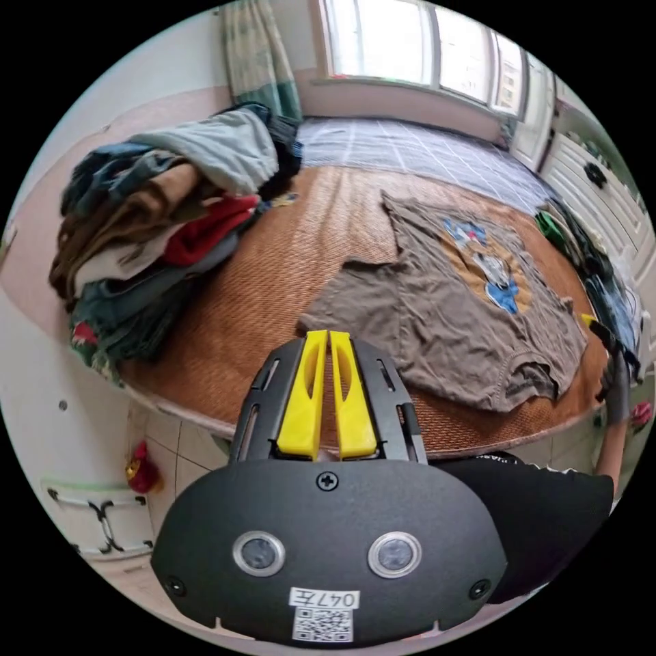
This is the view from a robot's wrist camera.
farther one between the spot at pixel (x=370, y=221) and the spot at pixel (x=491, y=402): spot at pixel (x=370, y=221)
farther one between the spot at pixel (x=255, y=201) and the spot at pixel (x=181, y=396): spot at pixel (x=255, y=201)
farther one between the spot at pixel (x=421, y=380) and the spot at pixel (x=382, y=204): spot at pixel (x=382, y=204)
